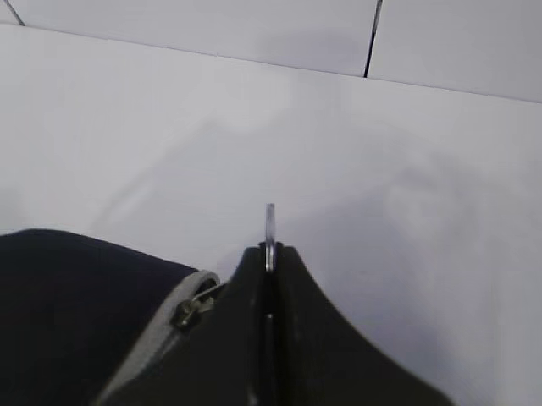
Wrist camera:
[INFO] the spot at pixel x=48, y=52 range from camera: 44.8 cm
[INFO] the spot at pixel x=152, y=239 range from camera: 34.6 cm
[INFO] the spot at pixel x=299, y=160 range from camera: 37.2 cm
[INFO] the spot at pixel x=474, y=294 range from camera: 31.2 cm
[INFO] the spot at pixel x=498, y=347 range from camera: 29.4 cm
[INFO] the spot at pixel x=415, y=244 range from camera: 33.2 cm
[INFO] the spot at pixel x=187, y=222 camera depth: 35.1 cm
